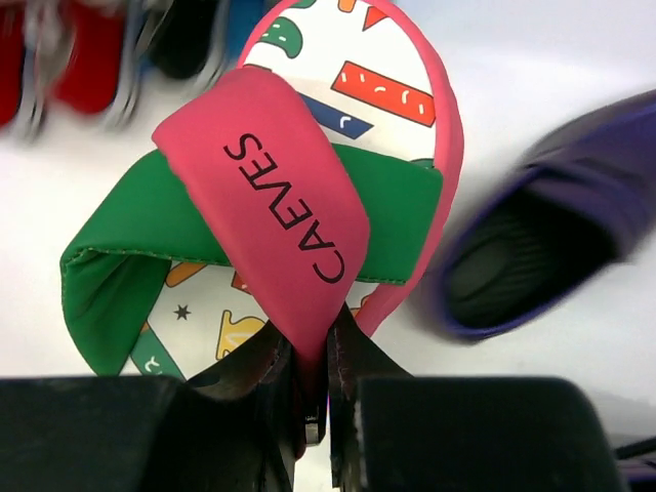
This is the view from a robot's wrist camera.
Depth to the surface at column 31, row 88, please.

About 39.6 centimeters

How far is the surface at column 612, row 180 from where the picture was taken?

About 24.7 centimeters

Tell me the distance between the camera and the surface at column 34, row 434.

About 3.1 centimeters

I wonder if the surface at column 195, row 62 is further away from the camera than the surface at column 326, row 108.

Yep

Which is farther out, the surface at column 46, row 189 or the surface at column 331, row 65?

The surface at column 46, row 189

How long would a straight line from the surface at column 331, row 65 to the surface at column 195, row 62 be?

About 25.8 centimeters

